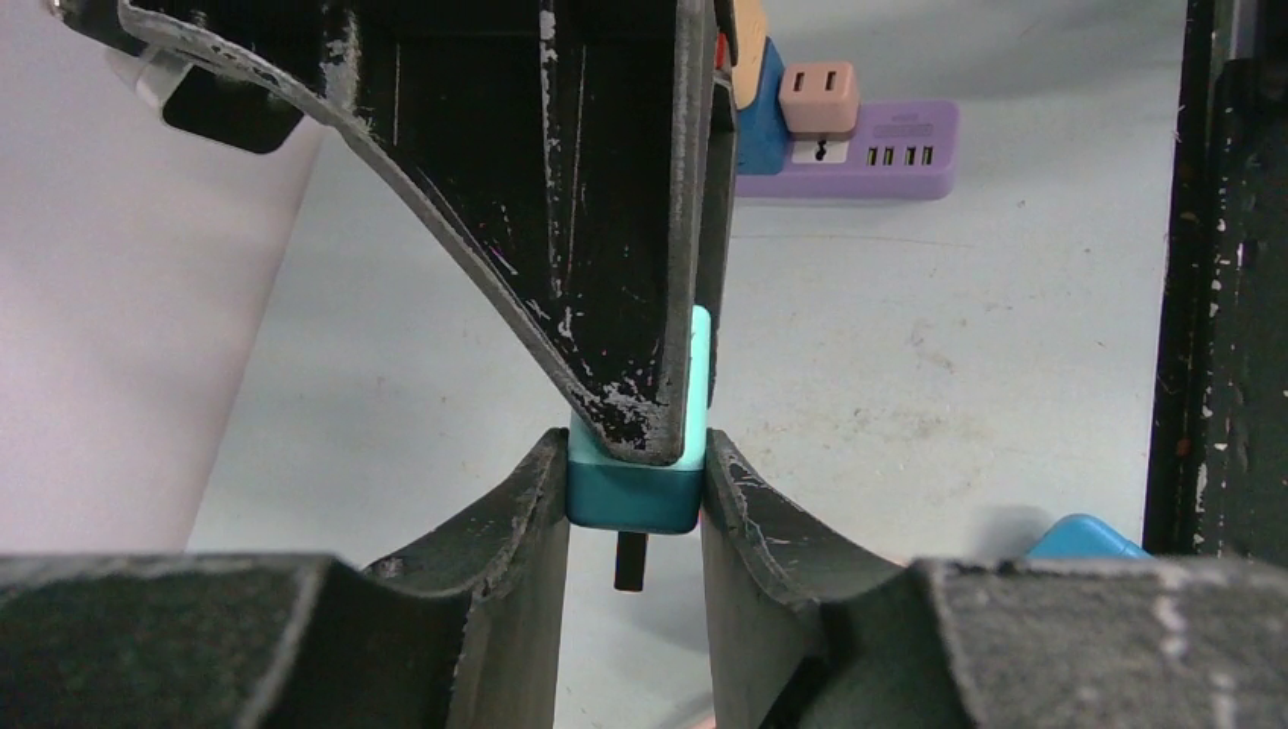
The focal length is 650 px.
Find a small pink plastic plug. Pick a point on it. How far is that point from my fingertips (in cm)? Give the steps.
Where the fingertips would meet: pixel (637, 443), depth ≈ 14.9 cm
Small pink plastic plug: pixel (820, 84), depth ≈ 36.9 cm
Ahead = object depth - fingertip depth = 36.9 - 14.9 = 22.0 cm
Right of the fingertips ≈ 10.0 cm
Down from the fingertips ≈ -17.8 cm
Total distance = sqrt(ahead^2 + right^2 + down^2) = sqrt(22.0^2 + 10.0^2 + (-17.8)^2) = 30.0 cm
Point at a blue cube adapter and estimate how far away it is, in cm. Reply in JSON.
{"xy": [628, 497], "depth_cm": 12.7}
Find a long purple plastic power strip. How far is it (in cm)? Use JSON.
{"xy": [901, 148], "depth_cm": 38.8}
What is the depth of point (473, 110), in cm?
11.2
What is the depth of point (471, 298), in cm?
52.8
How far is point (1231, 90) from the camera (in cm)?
35.4
